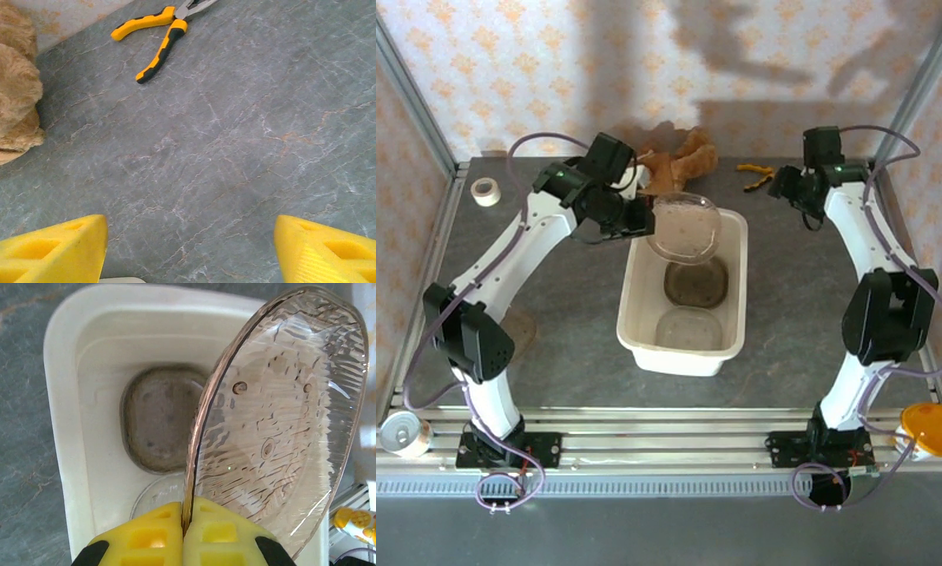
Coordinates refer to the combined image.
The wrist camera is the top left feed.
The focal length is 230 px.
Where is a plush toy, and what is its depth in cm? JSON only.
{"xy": [17, 105], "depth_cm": 24.0}
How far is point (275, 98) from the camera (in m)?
0.26
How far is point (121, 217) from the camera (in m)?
0.29
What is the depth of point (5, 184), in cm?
34.9
